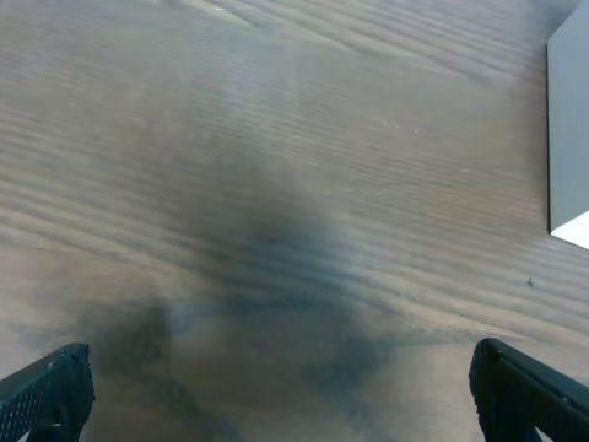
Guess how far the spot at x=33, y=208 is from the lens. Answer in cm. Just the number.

17.6

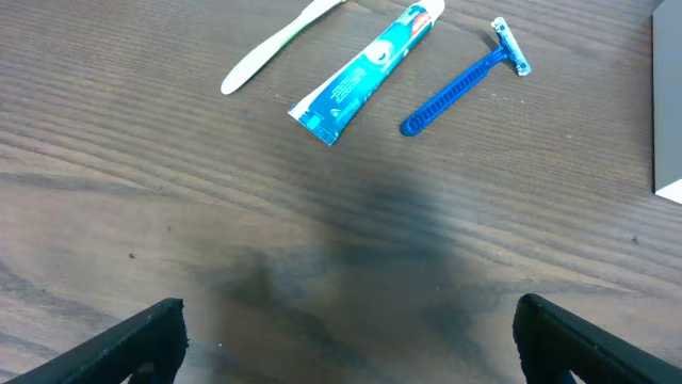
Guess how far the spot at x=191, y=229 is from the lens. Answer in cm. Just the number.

17.9

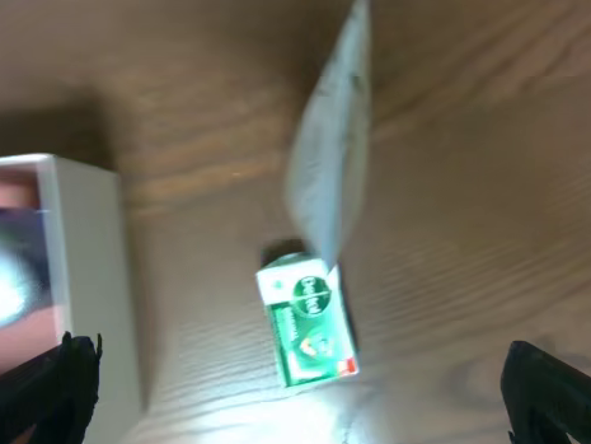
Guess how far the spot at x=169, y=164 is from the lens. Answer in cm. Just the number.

31.7

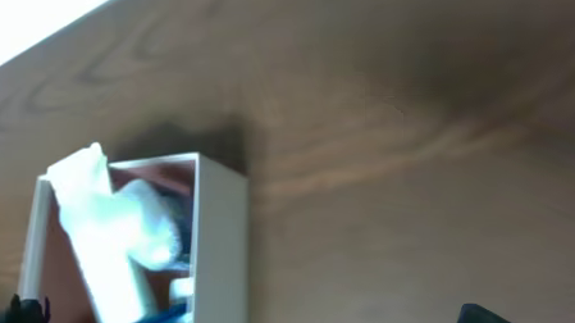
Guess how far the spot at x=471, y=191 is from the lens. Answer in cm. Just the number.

33.2

